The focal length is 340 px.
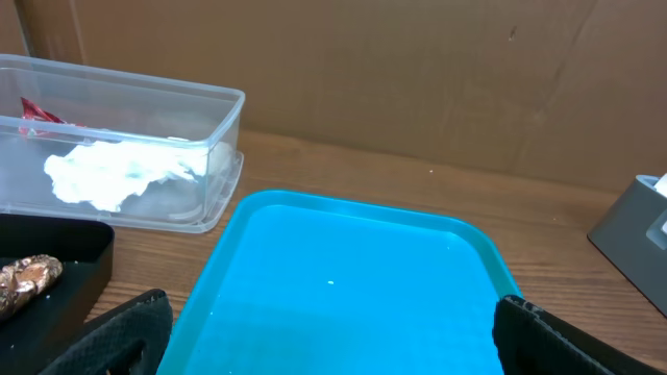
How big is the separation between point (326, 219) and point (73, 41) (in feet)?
1.661

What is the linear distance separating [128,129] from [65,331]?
308 millimetres

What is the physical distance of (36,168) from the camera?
0.324 meters

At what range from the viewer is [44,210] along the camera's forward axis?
1.087ft

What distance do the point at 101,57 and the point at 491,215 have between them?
2.160 feet

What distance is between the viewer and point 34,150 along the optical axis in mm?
307

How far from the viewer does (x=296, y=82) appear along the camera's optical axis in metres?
0.555

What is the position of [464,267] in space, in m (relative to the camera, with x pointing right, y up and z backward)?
(0.142, -0.086, -0.371)

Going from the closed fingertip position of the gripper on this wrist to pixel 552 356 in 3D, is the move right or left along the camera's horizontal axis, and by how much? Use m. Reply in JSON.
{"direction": "right", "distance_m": 0.047}

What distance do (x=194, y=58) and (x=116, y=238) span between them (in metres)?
0.336

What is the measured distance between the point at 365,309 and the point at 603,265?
33.8 centimetres

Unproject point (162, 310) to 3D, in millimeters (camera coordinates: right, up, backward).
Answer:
(-47, -33, -90)

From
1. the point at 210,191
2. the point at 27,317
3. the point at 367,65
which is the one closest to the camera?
the point at 27,317

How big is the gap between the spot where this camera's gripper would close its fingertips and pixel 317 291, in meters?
0.223

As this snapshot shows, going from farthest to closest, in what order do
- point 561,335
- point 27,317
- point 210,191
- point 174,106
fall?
point 174,106 > point 210,191 > point 27,317 > point 561,335

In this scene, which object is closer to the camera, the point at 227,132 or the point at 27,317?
the point at 27,317

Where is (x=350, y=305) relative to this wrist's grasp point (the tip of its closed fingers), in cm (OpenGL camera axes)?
(1.5, -7.1, -20.7)

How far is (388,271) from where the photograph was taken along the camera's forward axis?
347 millimetres

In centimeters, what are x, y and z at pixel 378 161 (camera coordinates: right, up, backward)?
(7.4, 4.6, -57.6)

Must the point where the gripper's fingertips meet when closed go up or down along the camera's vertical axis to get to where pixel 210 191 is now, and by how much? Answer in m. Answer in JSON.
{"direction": "up", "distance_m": 0.031}

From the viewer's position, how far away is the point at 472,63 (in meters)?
0.529

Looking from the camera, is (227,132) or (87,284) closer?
(87,284)

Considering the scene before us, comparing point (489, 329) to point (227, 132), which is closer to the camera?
point (489, 329)

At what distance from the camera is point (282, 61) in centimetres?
53.7

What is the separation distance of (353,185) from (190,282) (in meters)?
0.265

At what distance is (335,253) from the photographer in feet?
1.173

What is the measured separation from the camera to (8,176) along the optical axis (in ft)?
1.084
